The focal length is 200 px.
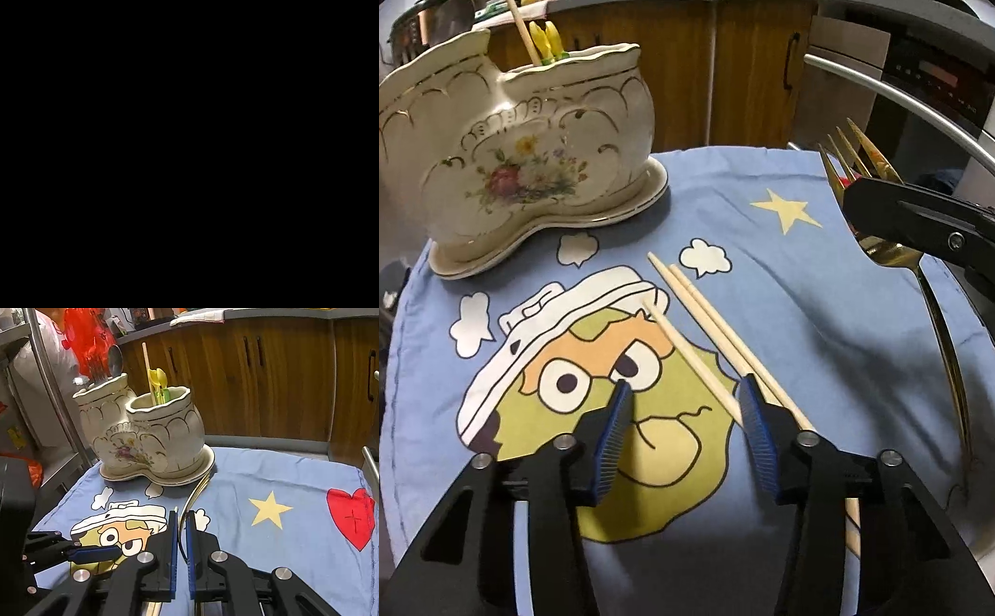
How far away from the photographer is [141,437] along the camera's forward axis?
0.223 m

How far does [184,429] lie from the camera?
0.223 meters

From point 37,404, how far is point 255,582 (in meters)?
0.952

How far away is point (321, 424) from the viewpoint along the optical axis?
2.961 feet

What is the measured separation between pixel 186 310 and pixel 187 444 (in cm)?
157.5

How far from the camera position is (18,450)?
1.686 feet

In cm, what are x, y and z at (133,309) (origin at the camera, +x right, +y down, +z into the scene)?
(-32.1, -92.7, 94.3)

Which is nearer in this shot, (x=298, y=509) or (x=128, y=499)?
(x=298, y=509)

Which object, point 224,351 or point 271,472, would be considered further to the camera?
point 224,351

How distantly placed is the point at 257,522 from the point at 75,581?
0.185 m

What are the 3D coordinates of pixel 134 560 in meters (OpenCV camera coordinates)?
(-0.022, 0.040, 0.074)

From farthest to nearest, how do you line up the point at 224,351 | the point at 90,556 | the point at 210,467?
the point at 224,351
the point at 210,467
the point at 90,556

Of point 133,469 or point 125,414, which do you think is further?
point 133,469

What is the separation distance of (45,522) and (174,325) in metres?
0.996

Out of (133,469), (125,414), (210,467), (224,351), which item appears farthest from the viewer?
(224,351)

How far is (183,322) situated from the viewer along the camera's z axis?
0.827 meters

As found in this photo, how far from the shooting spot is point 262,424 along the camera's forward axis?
105.7 centimetres

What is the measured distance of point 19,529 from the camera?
2.51 inches

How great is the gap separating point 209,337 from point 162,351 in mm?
276

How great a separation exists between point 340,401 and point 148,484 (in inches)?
35.27

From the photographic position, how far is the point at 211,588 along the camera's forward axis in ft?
0.209

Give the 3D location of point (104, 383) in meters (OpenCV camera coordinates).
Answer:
(-0.102, -0.096, 0.220)

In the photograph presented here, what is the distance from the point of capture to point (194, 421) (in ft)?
0.762
